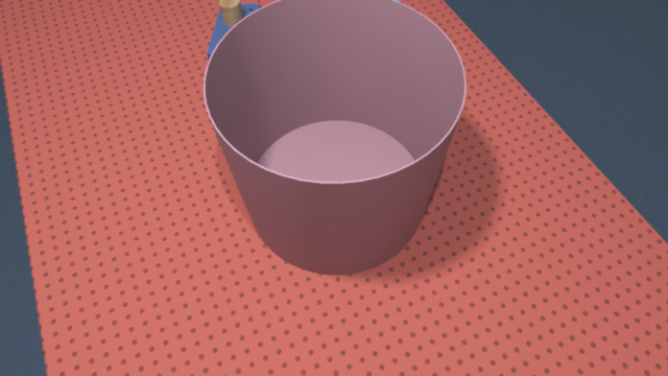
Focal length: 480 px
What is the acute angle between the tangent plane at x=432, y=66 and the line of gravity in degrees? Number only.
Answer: 1
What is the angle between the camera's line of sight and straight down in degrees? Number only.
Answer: 32
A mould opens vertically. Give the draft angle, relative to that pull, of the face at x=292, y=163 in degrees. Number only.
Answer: 90
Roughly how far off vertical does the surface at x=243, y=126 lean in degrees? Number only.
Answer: 2
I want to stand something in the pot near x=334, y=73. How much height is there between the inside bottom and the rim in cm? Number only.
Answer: 15.5
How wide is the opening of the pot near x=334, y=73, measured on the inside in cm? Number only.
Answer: 18.1
